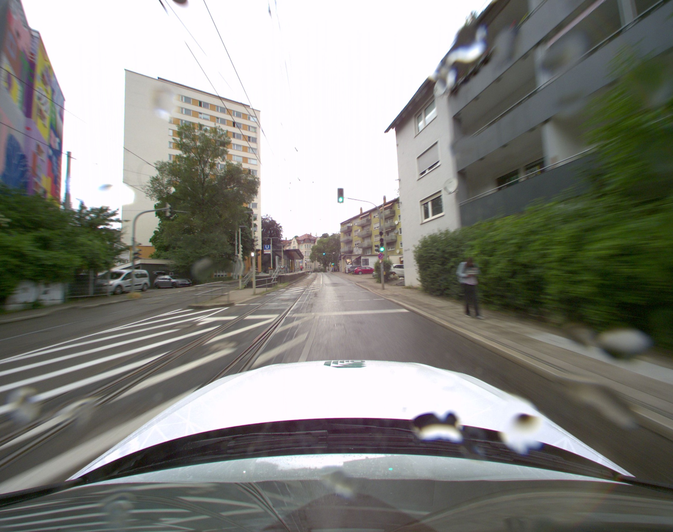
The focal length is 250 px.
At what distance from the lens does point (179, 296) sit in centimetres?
1599

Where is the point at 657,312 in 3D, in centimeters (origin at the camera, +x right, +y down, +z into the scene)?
(498, 74, 397)

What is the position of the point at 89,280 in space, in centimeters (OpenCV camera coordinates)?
(-1512, 96, 1513)

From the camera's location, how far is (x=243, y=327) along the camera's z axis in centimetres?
660

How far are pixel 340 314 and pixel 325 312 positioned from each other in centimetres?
72

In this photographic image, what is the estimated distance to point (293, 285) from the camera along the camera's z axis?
72.2 feet

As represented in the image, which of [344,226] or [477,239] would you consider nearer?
[477,239]

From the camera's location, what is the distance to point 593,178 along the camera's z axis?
257 inches

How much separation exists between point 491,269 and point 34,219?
20.7 meters

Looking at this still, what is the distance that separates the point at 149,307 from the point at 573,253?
14870 millimetres

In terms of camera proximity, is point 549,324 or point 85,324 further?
point 85,324

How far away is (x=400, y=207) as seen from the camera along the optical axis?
17395mm

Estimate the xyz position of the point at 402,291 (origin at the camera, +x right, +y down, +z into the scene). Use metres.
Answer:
(3.30, 1.44, 13.54)

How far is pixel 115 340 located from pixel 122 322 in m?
2.72

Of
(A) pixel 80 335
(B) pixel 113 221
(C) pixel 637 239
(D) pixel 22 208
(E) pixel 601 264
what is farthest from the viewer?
(B) pixel 113 221

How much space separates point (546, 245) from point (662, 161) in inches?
86.8

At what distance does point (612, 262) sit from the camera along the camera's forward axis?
4128 millimetres

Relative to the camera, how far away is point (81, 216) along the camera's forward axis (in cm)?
1738

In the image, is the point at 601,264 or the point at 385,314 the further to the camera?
the point at 385,314

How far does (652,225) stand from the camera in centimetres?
363

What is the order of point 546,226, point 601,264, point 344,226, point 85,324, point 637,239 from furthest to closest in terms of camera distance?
point 344,226, point 85,324, point 546,226, point 601,264, point 637,239

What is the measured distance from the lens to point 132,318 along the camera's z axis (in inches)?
343

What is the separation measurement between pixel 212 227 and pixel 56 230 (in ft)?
62.5
